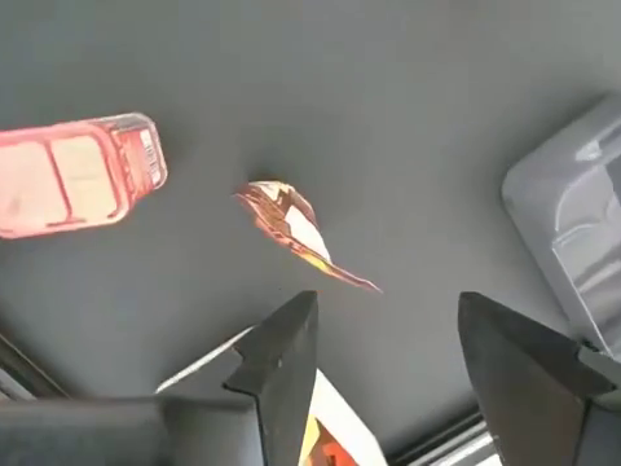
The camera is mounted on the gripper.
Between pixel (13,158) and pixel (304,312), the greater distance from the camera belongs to pixel (13,158).
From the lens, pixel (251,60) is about 271mm away.
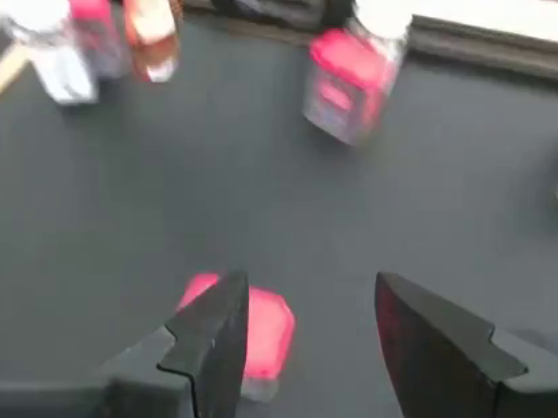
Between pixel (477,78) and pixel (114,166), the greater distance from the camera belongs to pixel (477,78).
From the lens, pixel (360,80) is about 398mm away.
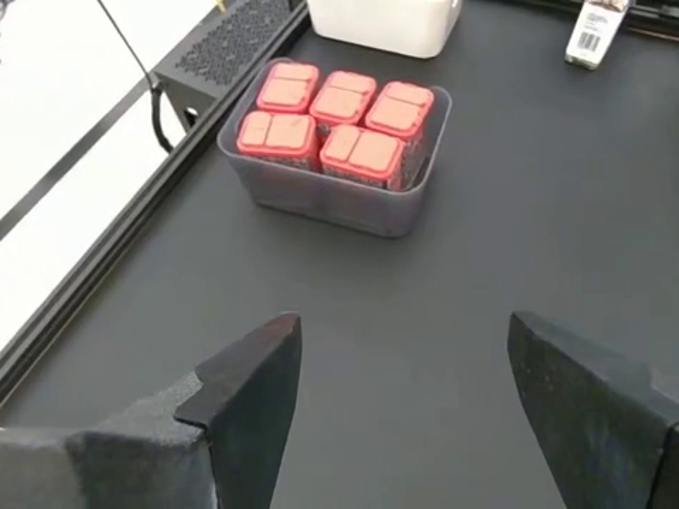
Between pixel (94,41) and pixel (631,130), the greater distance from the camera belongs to pixel (94,41).
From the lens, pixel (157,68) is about 1066mm away.
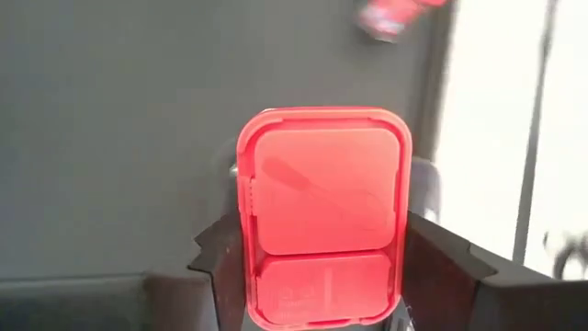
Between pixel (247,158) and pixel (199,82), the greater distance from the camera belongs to pixel (199,82).
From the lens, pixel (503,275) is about 62mm away.
